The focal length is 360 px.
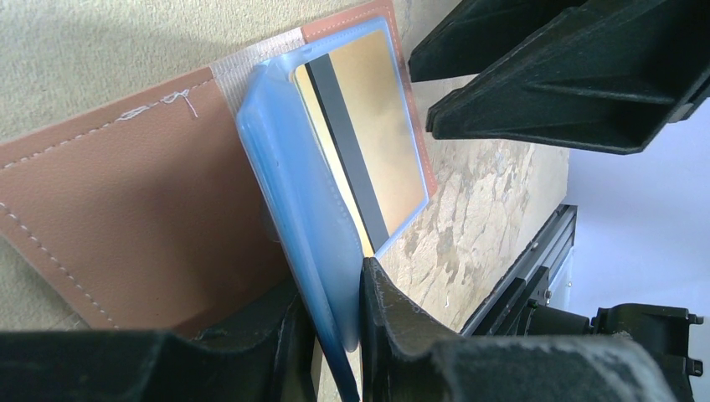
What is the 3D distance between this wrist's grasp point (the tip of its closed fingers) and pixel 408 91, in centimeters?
9.0

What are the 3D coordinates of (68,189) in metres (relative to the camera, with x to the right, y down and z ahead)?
(-0.070, -0.003, 0.086)

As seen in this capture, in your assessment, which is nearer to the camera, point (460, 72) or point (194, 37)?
point (194, 37)

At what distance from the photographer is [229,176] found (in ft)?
0.381

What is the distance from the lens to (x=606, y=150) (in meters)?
0.139

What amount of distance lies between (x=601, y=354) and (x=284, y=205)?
70 millimetres

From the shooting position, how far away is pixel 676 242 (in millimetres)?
530

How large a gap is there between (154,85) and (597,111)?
0.507 ft

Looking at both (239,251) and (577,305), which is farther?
(577,305)

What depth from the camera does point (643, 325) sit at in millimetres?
324

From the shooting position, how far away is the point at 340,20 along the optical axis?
139 millimetres

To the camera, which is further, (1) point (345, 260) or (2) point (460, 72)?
(2) point (460, 72)

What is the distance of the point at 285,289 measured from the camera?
10.2 centimetres

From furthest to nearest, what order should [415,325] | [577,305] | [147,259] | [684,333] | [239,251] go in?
[577,305], [684,333], [239,251], [147,259], [415,325]

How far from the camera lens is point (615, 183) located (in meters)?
0.557

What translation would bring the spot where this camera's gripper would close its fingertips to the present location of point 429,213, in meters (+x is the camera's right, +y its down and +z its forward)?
(0.051, -0.017, 0.078)

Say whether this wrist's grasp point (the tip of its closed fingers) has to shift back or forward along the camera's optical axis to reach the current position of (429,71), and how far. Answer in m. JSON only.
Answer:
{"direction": "forward", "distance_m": 0.022}

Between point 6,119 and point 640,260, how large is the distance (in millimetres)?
725

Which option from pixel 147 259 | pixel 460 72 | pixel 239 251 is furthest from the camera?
pixel 460 72

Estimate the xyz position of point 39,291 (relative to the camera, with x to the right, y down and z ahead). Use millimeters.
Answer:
(-76, 21, 85)

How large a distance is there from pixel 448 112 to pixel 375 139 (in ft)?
0.118

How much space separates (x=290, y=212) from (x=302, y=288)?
0.020 metres

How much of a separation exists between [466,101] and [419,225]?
102 millimetres

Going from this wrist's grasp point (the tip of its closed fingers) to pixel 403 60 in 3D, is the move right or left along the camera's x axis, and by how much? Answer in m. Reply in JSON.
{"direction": "right", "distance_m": 0.029}

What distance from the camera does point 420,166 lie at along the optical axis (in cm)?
19.3

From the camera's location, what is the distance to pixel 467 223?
27.6 centimetres

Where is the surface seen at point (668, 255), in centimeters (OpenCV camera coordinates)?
(46.7, 7.9, 54.0)
